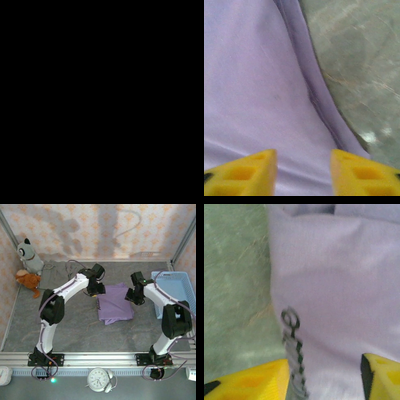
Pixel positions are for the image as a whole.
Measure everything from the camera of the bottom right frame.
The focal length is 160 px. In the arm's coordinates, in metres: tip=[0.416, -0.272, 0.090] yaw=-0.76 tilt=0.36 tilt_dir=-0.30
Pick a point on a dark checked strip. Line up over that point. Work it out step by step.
Dark checked strip: pixel (292, 347)
Going straight down, the gripper lands at: (302, 320)
Gap right in the image ≈ -0.011 m
Gap up in the image ≈ -0.028 m
Image right, in the arm's axes = (cos(yaw), sin(yaw)) = (cos(-0.76), sin(-0.76)) = (0.725, -0.689)
Image up, in the arm's axes = (-sin(yaw), cos(yaw)) = (0.689, 0.725)
Move = gap right × image right + gap up × image up = -0.011 × (0.725, -0.689) + (-0.028) × (0.689, 0.725) = (-0.027, -0.013) m
Target = tip + move = (0.416, -0.272) + (-0.027, -0.013) = (0.389, -0.285) m
Distance to move = √((-0.027)² + (-0.013)²) = 0.030 m
Lined up already (within 0.02 m)? 0.030 ≥ 0.02, so no
